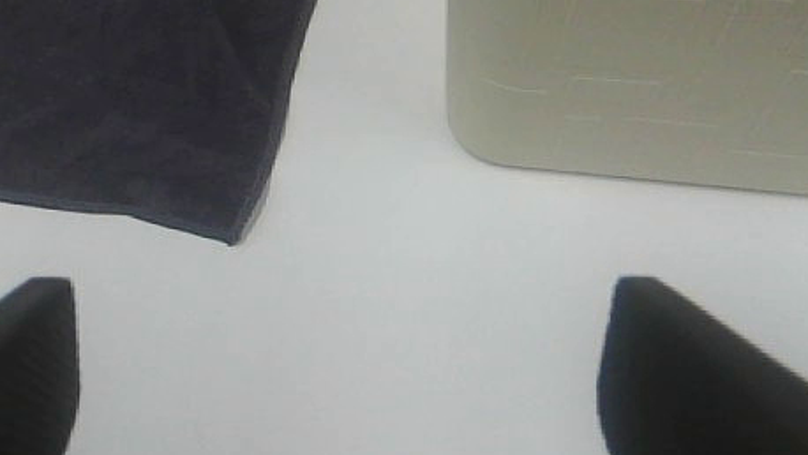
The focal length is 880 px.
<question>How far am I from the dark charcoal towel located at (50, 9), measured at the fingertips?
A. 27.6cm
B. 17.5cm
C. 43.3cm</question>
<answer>C. 43.3cm</answer>
